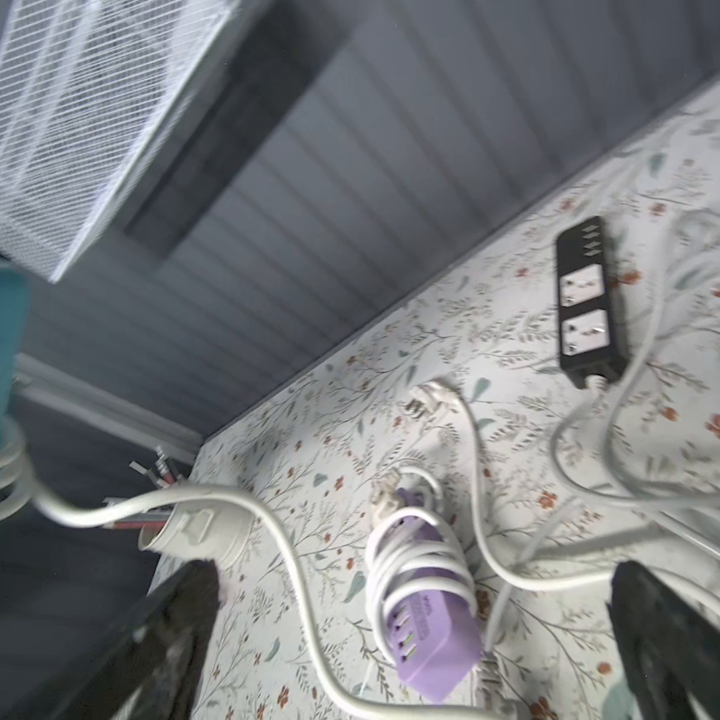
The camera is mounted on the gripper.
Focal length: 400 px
(1) If the gripper must move away from the black power strip at (584, 268), should it shift right or left in this view?
Solution: Left
(2) Would the horizontal pixel coordinate of the centre be larger than that of the black power strip at (584, 268)?
Solution: No
(3) A horizontal line sweeps down the photo from the top edge. Which of the black power strip at (584, 268) or the purple power strip at (432, 631) does it touch first?
Solution: The black power strip
